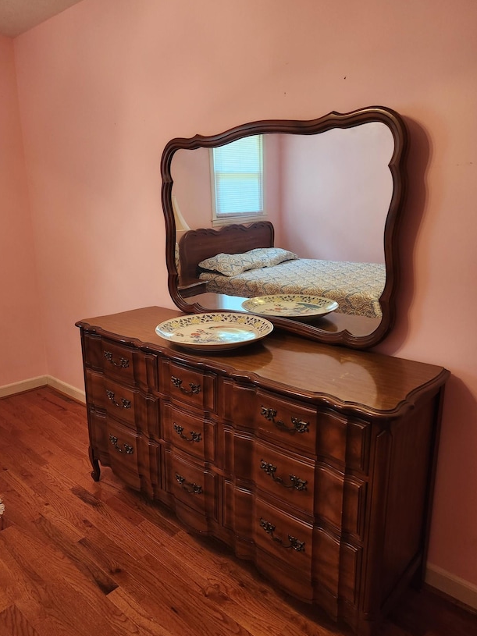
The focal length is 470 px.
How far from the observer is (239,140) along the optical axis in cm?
196

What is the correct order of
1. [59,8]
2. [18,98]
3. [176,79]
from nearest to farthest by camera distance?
[176,79]
[59,8]
[18,98]

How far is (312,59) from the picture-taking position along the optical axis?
1694 mm

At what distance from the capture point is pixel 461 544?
5.42 ft

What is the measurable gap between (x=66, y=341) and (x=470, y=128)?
2.88 meters

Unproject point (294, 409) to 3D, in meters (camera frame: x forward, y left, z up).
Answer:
(1.42, -0.17, -0.28)

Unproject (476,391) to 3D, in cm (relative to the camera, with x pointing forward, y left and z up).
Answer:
(153, -78, -24)

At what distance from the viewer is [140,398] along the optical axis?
6.64ft

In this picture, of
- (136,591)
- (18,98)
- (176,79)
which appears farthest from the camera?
(18,98)

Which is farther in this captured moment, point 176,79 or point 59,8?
point 59,8

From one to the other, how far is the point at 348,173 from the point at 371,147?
13 centimetres

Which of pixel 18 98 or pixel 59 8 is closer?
pixel 59 8

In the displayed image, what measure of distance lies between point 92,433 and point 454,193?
76.8 inches

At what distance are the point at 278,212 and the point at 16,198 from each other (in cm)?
228

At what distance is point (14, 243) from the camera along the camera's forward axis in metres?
3.38

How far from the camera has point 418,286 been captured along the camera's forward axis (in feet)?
5.26

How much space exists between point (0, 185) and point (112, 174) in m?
1.11

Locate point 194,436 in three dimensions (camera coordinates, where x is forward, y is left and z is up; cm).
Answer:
(179, 17, -46)

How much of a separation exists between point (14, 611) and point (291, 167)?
6.29 feet

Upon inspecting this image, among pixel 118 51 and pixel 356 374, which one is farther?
pixel 118 51

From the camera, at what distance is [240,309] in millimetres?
2090

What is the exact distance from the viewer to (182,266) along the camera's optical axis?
2.32m

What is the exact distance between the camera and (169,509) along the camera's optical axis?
2.18 metres
